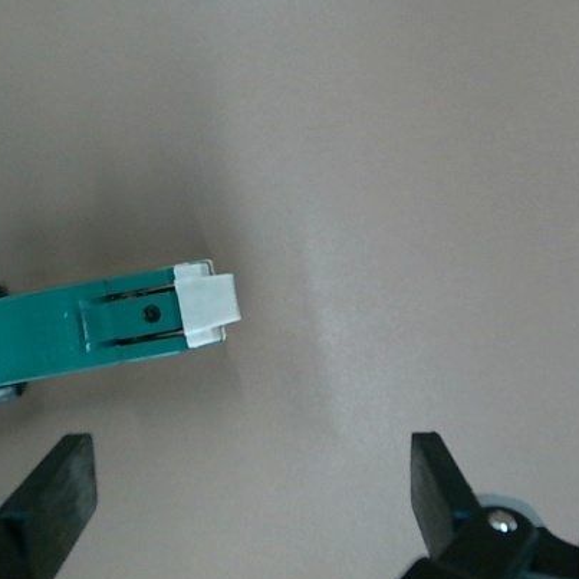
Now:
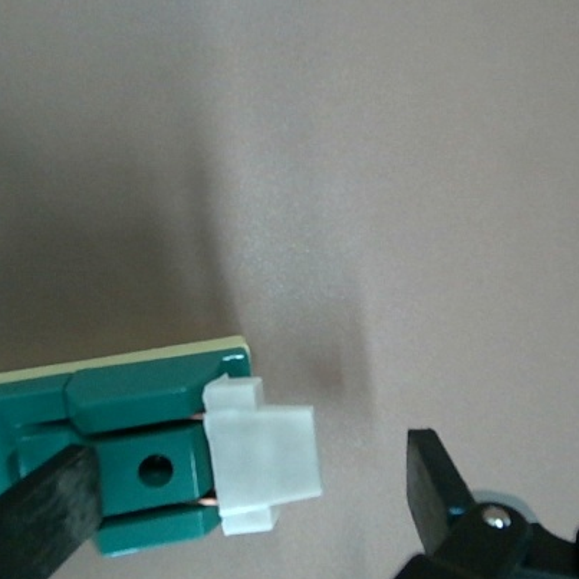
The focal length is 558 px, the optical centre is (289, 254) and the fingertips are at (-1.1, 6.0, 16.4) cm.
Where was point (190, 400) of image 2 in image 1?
[168, 275]
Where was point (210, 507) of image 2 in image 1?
[181, 334]
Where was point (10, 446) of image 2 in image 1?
[77, 311]
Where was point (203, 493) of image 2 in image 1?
[177, 326]
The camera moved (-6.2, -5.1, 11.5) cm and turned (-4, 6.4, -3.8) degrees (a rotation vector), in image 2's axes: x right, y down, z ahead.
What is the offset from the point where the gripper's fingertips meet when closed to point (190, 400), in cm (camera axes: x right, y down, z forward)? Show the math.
Same point in image 1: (168, 275)
Lens distortion: small
With the camera's turn undone = (168, 275) rotated by (4, -6.4, 3.8) degrees = (101, 226)
Parallax in y = 226 - 400 = -174 px
Pixels from centre = 226 - 254 = -28 px
Depth = (focal length * move down - pixels from centre * move ahead) / parallax = (558 * (-5.1) - (-28) * 11.5) / (-174) = (-2845.8 - (-322)) / (-174) = -2523.8 / (-174) = 14.5 cm
Right of the camera = (x - centre x) * depth / focal length = (190 - 289) * 14.5 / 558 = -2.6 cm
Down from the camera = (y - centre y) * depth / focal length = (400 - 254) * 14.5 / 558 = 3.8 cm
From the fingertips = (right, down, depth) - fingertips = (-2.6, 3.8, 14.5) - (-1.1, 6.0, 16.4) = (-1.5, -2.2, -1.9) cm
Between the fingers? no
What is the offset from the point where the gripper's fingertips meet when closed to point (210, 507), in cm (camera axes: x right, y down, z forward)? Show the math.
Same point in image 1: (181, 334)
Lens distortion: small
With the camera's turn undone = (181, 334) rotated by (4, -6.4, 3.8) degrees = (112, 287)
Parallax in y = 287 - 507 = -220 px
Pixels from centre = 287 - 254 = 33 px
Depth = (focal length * move down - pixels from centre * move ahead) / parallax = (558 * (-5.1) - 33 * 11.5) / (-220) = (-2845.8 - 379.5) / (-220) = -3225.3 / (-220) = 14.7 cm
Right of the camera = (x - centre x) * depth / focal length = (210 - 289) * 14.7 / 558 = -2.1 cm
Down from the camera = (y - centre y) * depth / focal length = (507 - 254) * 14.7 / 558 = 6.7 cm
From the fingertips = (right, down, depth) - fingertips = (-2.1, 6.7, 14.7) - (-1.1, 6.0, 16.4) = (-1.0, 0.7, -1.7) cm
Between the fingers? yes
